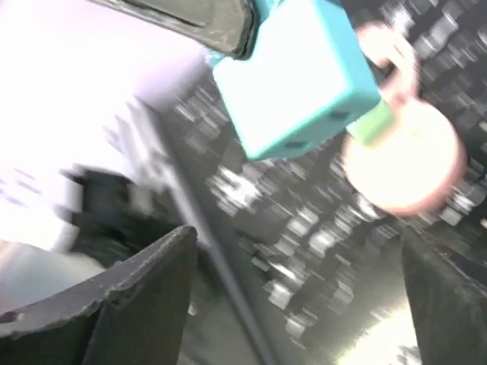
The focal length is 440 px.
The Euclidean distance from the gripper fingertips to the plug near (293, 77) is 6 centimeters.
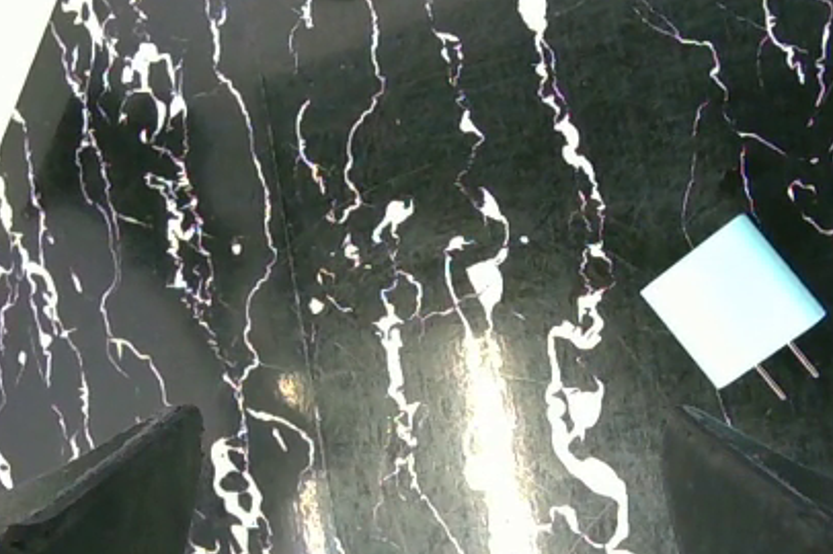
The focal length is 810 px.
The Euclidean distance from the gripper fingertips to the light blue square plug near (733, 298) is 15 centimeters.
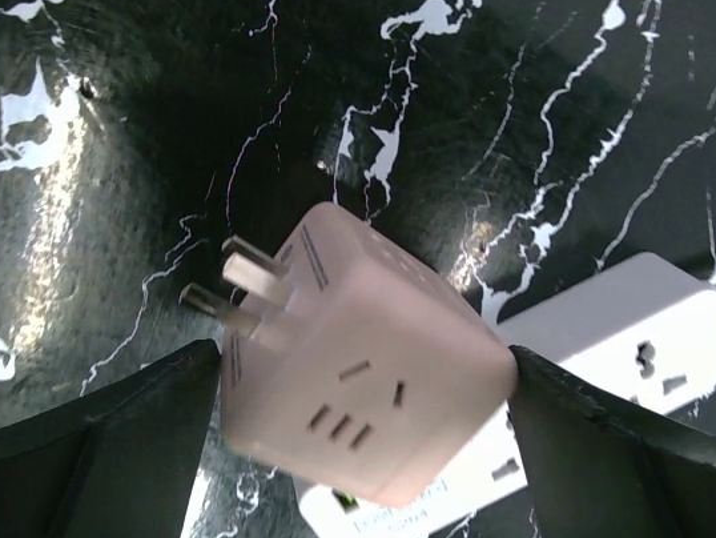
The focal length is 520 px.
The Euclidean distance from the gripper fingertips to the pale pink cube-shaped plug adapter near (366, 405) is 3 centimeters.
